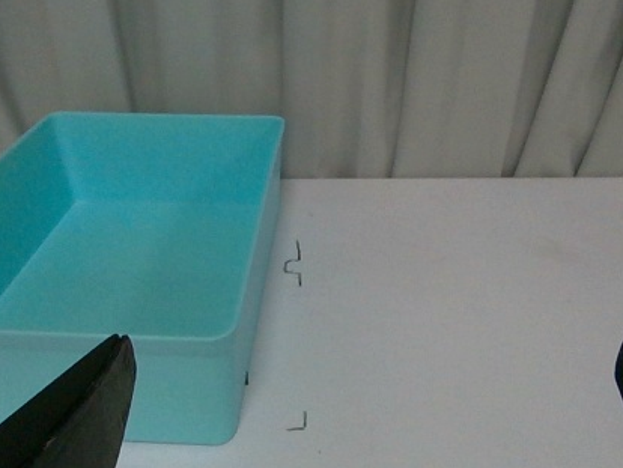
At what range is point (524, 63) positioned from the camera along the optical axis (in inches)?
21.94

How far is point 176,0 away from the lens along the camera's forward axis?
0.511 metres

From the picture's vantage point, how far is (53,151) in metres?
0.580

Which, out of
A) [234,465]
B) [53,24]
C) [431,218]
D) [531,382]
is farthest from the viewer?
[431,218]

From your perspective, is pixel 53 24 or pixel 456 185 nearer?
pixel 53 24

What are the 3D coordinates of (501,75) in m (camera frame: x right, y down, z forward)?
(0.178, -0.148, 0.555)

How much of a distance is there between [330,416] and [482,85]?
33.6cm

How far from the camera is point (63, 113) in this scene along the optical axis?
56.6cm

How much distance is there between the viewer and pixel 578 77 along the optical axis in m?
0.574

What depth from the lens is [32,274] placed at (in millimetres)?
537

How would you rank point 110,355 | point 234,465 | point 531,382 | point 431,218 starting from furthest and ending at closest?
point 431,218 > point 531,382 > point 234,465 > point 110,355

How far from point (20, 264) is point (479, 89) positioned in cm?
44.9

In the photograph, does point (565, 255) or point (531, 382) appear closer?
point (531, 382)

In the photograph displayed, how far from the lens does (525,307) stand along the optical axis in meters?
0.517

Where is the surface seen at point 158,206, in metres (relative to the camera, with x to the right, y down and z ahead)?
(-0.157, -0.028, 0.619)

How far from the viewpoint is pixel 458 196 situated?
0.664m

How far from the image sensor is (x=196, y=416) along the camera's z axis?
369mm

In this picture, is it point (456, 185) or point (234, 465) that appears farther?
point (456, 185)

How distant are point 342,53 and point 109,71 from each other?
0.214 metres

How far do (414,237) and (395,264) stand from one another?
0.056 meters

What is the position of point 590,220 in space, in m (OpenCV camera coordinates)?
(0.303, -0.015, 0.649)

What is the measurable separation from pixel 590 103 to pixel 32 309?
55.3cm

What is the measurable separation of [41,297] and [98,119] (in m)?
0.175
